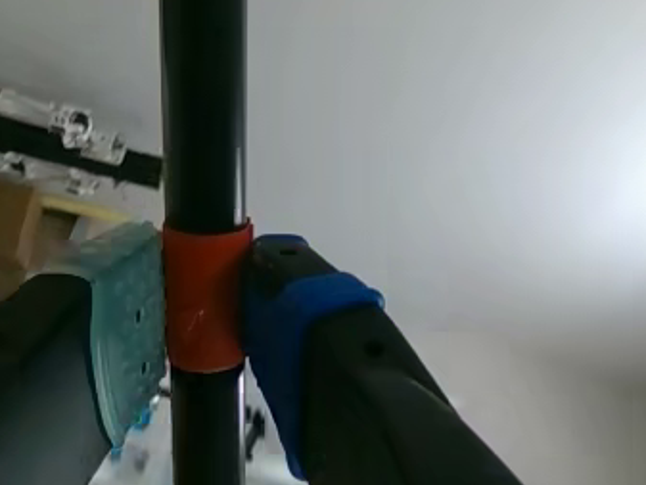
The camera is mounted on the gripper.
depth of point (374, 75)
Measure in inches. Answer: about 60.9 inches
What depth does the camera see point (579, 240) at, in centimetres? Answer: about 193.1 centimetres
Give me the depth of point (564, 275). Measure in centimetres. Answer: about 209.7 centimetres
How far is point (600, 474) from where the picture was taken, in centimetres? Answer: about 253.7 centimetres
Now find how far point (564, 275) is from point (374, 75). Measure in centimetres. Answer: about 89.1 centimetres
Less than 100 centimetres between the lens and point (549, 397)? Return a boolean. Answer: false
